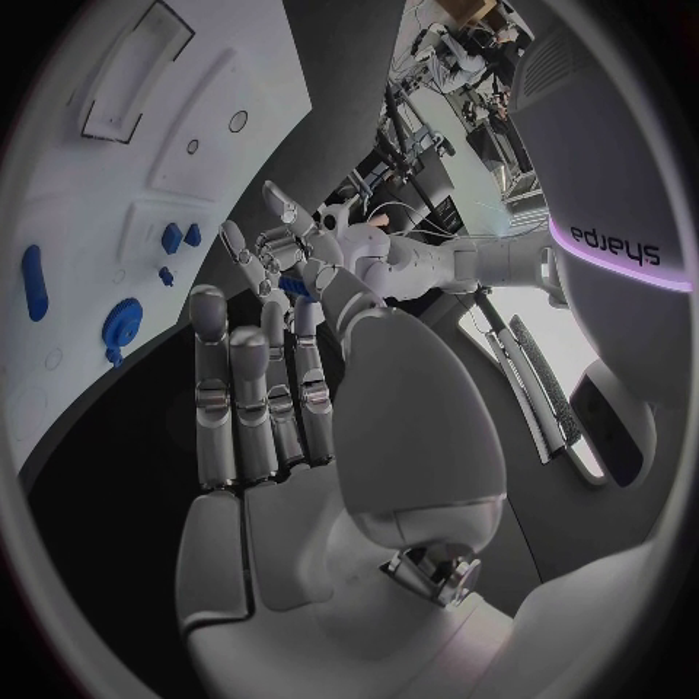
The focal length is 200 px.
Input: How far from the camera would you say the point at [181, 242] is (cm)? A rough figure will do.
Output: That's 18cm.
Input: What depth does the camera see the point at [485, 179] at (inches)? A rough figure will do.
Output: Estimated at 79in.
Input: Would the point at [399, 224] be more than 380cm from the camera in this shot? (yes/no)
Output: no
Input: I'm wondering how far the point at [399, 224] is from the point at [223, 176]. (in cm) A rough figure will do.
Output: Just about 165cm.
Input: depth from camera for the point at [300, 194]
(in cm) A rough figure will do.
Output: It's 42cm away.
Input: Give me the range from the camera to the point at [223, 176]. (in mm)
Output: It's about 167mm away.
